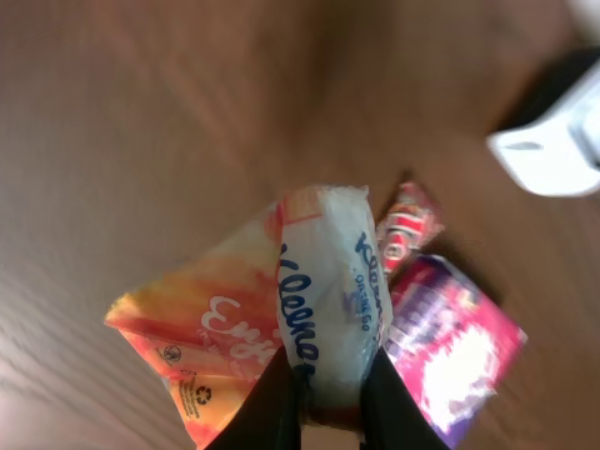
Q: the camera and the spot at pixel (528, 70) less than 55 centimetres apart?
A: yes
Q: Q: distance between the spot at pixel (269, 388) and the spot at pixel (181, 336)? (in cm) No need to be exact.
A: 5 centimetres
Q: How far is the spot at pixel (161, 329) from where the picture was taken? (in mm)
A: 111 millimetres
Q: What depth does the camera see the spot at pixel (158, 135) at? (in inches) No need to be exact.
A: 10 inches
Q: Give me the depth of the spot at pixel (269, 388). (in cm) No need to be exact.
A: 7 centimetres
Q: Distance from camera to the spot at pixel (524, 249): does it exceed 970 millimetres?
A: no
